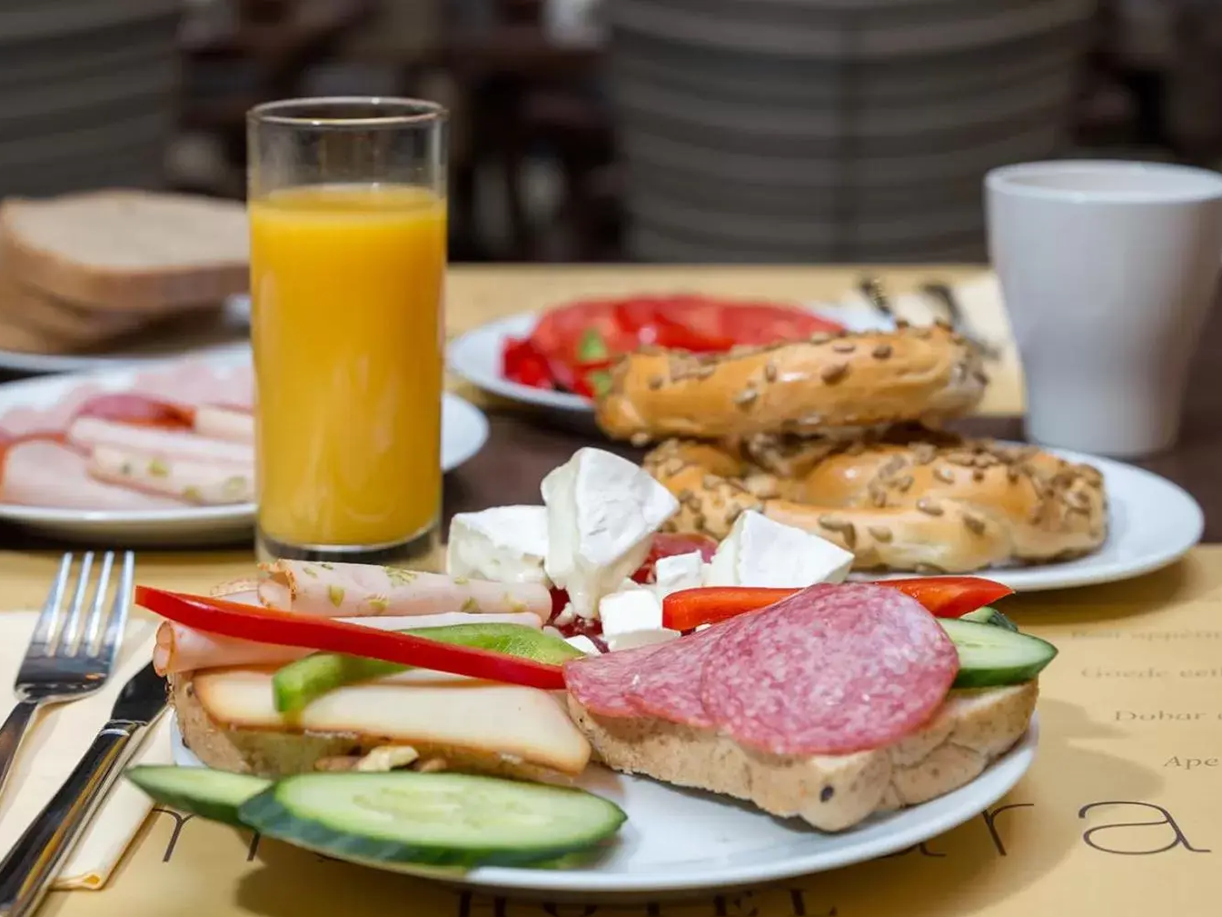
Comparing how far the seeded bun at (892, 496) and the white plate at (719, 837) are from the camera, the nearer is the white plate.
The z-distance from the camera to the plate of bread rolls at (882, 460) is 82 centimeters.
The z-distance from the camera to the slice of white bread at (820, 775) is 60 centimeters.
